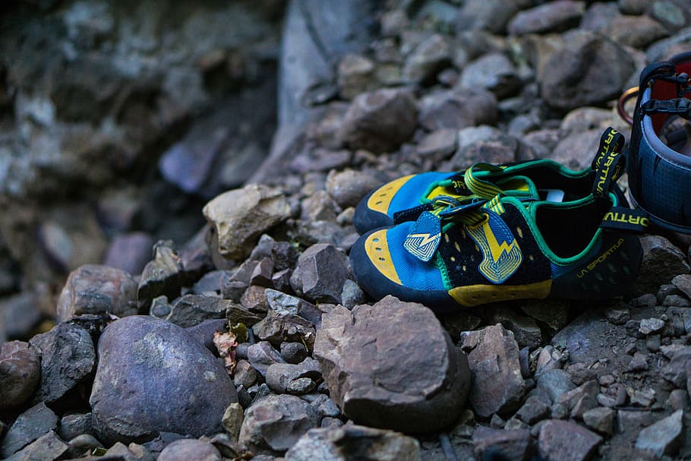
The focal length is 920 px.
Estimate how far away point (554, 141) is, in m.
1.051
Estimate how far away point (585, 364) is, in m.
0.731
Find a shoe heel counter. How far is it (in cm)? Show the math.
Position in the image: (604, 270)
Edges: (555, 297), (641, 247)
Size in pixels = sqrt((641 - 555)^2 + (297 - 247)^2) = 99 px
Physical size ≈ 8.1 cm
Depth = focal length * physical size / size in pixels = 920 * 8.1 / 99 = 75.3 cm
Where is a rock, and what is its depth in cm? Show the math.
Position in the image: (392, 366)
Edges: (319, 329), (462, 402)
Size in pixels = sqrt((462 - 319)^2 + (402 - 329)^2) = 161 px
Physical size ≈ 12.0 cm
Depth = focal length * physical size / size in pixels = 920 * 12.0 / 161 = 68.6 cm
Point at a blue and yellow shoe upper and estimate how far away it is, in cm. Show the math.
Position in the image: (509, 247)
Edges: (354, 269), (644, 226)
Size in pixels = sqrt((644 - 354)^2 + (269 - 226)^2) = 293 px
Physical size ≈ 24.3 cm
Depth = focal length * physical size / size in pixels = 920 * 24.3 / 293 = 76.3 cm
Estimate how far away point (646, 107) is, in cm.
78.6
